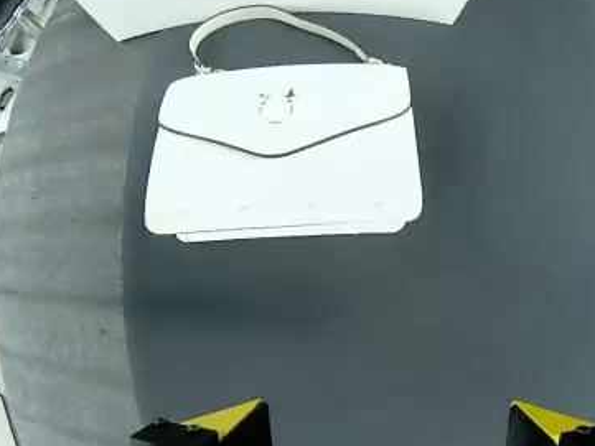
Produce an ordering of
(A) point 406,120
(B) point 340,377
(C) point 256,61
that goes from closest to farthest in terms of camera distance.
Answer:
(A) point 406,120 → (B) point 340,377 → (C) point 256,61

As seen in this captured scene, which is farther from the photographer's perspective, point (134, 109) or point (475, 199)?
point (134, 109)

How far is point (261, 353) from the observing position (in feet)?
0.957

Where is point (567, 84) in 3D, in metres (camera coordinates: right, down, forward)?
(0.290, -0.181, 0.292)

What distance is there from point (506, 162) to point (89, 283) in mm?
434

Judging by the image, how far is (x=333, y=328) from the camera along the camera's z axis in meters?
0.288

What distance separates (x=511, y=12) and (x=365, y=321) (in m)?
0.397

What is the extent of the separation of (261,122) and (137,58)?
0.749 feet

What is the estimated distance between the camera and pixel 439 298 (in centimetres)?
28.1

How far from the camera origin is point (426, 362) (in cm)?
27.5

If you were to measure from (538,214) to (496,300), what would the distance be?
0.317 ft

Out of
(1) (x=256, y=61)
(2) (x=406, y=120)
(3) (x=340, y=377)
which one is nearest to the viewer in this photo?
(2) (x=406, y=120)

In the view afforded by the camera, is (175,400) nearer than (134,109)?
Yes

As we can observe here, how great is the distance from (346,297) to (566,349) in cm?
23.8

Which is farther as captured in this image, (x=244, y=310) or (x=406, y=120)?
(x=244, y=310)

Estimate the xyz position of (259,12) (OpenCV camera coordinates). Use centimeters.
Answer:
(-5.3, -21.8, 31.4)

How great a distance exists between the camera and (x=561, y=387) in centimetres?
25.5

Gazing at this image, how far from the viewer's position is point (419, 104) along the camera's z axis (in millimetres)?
303

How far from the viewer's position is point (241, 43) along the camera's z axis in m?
0.329

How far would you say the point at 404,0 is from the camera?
0.915 ft

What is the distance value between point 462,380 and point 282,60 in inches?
13.93

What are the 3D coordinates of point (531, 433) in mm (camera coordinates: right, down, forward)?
(67, 61, 71)

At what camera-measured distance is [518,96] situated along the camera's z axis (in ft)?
0.969
